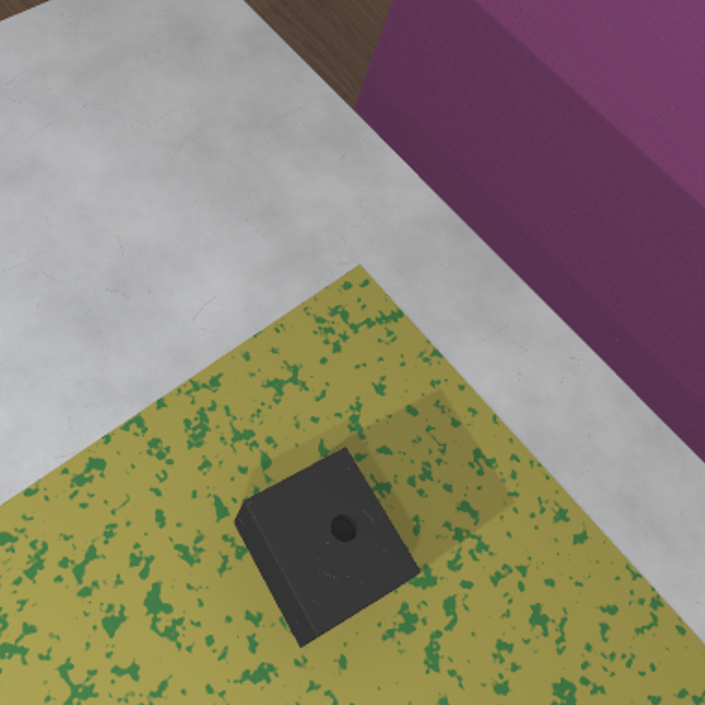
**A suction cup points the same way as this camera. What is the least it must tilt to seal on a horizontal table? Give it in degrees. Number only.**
28

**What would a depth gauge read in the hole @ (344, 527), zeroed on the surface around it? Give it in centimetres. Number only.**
1.0

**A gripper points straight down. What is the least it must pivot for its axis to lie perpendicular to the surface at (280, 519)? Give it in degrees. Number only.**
0

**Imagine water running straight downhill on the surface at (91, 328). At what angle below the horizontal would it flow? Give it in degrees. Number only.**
0

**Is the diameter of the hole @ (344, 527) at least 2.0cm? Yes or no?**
No.

